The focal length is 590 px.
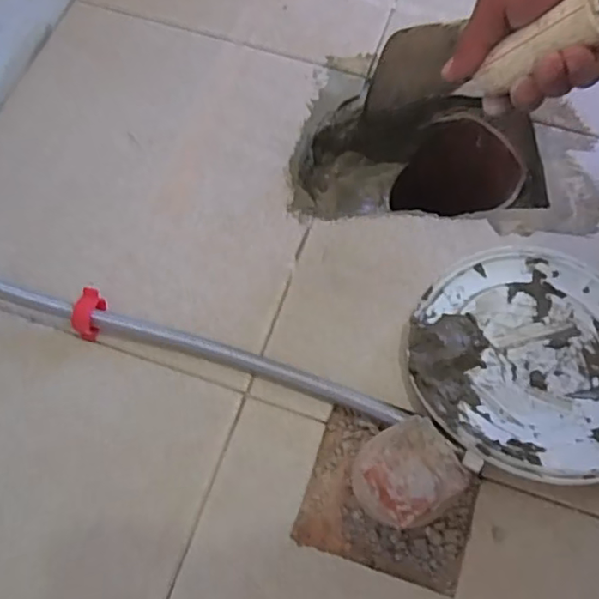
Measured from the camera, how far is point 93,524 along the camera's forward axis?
0.37 metres

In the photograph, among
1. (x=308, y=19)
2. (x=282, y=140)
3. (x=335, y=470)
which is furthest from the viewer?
(x=308, y=19)

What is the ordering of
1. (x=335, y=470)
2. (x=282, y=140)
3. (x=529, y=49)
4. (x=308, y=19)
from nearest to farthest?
(x=529, y=49) → (x=335, y=470) → (x=282, y=140) → (x=308, y=19)

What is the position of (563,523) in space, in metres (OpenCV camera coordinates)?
(0.169, 0.143, 0.380)

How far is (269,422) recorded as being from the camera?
0.40 metres

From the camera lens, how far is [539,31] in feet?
1.14

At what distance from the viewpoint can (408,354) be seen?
0.40 meters

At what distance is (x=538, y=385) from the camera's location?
40.6 centimetres

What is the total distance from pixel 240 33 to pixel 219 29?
0.065 feet

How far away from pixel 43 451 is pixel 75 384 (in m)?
0.05

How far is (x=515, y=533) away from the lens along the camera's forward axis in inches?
14.84

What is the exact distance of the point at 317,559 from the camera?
0.37m

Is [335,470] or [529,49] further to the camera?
[335,470]

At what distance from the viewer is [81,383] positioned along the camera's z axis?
0.41 m

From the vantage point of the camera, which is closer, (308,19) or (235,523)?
(235,523)

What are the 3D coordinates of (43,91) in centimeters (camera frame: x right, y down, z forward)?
(-22.4, -18.2, 51.0)

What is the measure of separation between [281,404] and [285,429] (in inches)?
0.68

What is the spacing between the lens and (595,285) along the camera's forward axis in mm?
431

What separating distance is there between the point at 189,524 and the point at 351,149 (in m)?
0.35

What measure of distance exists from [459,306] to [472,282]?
21 millimetres

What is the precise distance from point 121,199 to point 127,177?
0.79 inches

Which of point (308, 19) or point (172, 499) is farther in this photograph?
point (308, 19)

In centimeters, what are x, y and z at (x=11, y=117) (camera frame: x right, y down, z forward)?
(-24.7, -15.7, 50.1)
